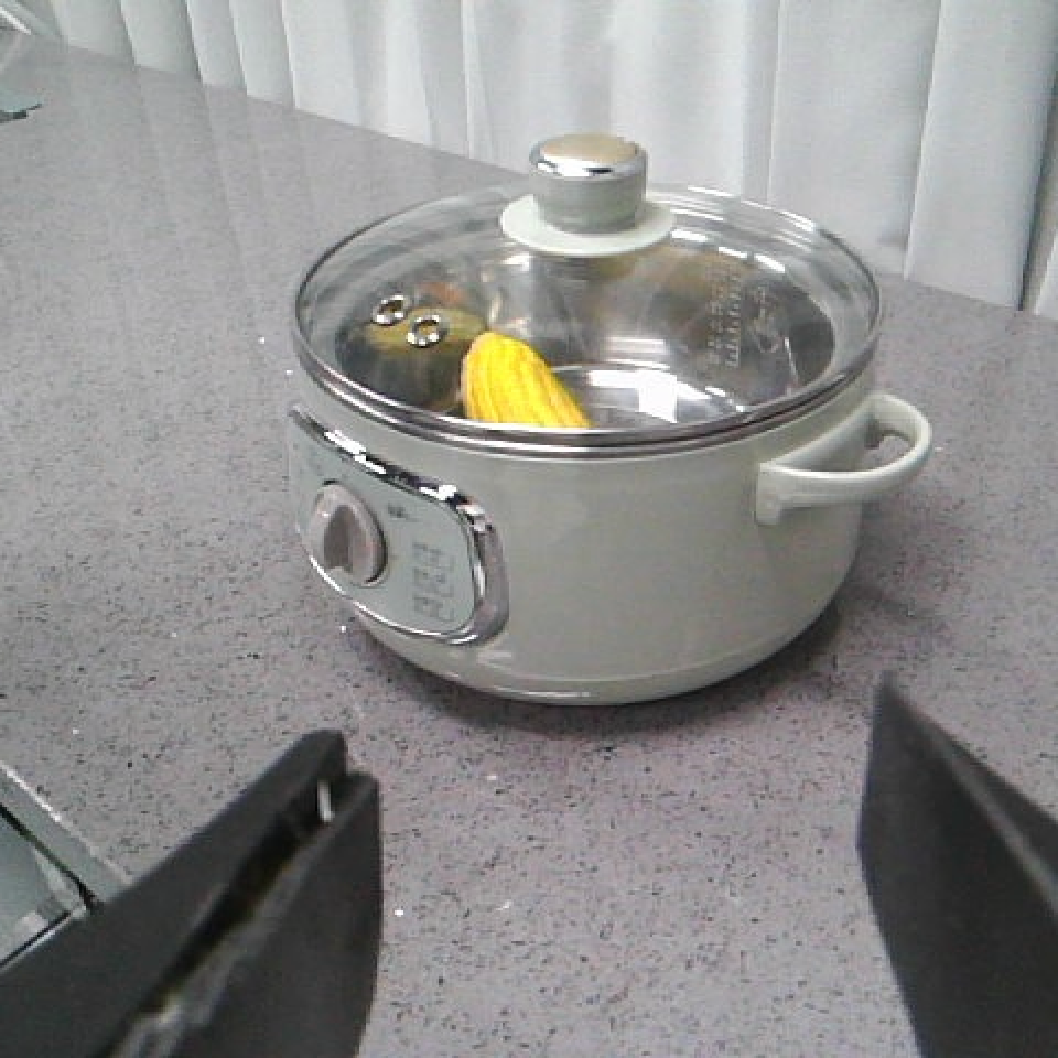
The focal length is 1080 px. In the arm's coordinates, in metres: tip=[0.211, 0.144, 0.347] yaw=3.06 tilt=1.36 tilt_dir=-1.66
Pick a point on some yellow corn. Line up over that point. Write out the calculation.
Yellow corn: at (516, 386)
Going straight down, the gripper lands: below the picture
Gap right in the picture ≈ -0.037 m
Gap up in the picture ≈ 0.345 m
Picture right, in the arm's axes = (cos(yaw), sin(yaw)) = (cos(3.06), sin(3.06)) = (-0.997, 0.082)
Picture up, in the arm's axes = (-sin(yaw), cos(yaw)) = (-0.082, -0.997)
Move = gap right · picture right + gap up · picture up = -0.037 · (-0.997, 0.082) + 0.345 · (-0.082, -0.997) = (0.009, -0.347) m
Target = tip + move = (0.211, 0.144) + (0.009, -0.347) = (0.220, -0.203) m
Distance to move = √(0.009² + (-0.347)²) = 0.347 m
Lined up to begin with (within 0.02 m)? 0.347 ≥ 0.02, so no
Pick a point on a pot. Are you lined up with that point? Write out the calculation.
Pot: at (580, 532)
Going straight down, the gripper lands: below the picture
Gap right in the picture ≈ -0.009 m
Gap up in the picture ≈ 0.223 m
Picture right, in the arm's axes = (cos(yaw), sin(yaw)) = (cos(3.06), sin(3.06)) = (-0.997, 0.082)
Picture up, in the arm's axes = (-sin(yaw), cos(yaw)) = (-0.082, -0.997)
Move = gap right · picture right + gap up · picture up = -0.009 · (-0.997, 0.082) + 0.223 · (-0.082, -0.997) = (-0.009, -0.223) m
Target = tip + move = (0.211, 0.144) + (-0.009, -0.223) = (0.202, -0.079) m
Distance to move = √((-0.009)² + (-0.223)²) = 0.223 m
Lined up (within 0.02 m)? 0.223 ≥ 0.02, so no
